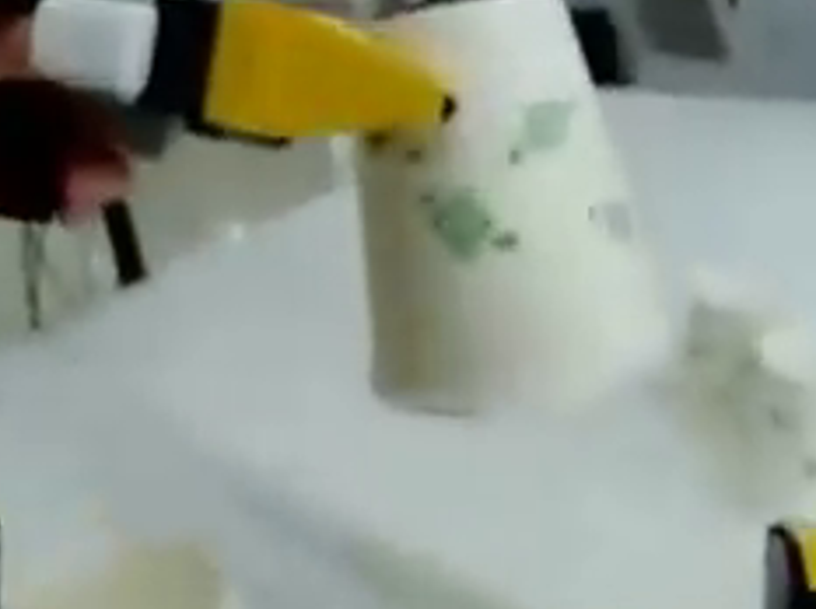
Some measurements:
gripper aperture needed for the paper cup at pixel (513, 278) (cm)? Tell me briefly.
To grasp the paper cup at pixel (513, 278), the gripper must open about 5.8 centimetres.

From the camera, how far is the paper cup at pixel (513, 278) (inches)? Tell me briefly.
Along the camera's viewing axis, the paper cup at pixel (513, 278) is 5.8 inches out.

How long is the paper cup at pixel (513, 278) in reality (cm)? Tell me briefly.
Physically, the paper cup at pixel (513, 278) is about 8.3 centimetres in length.

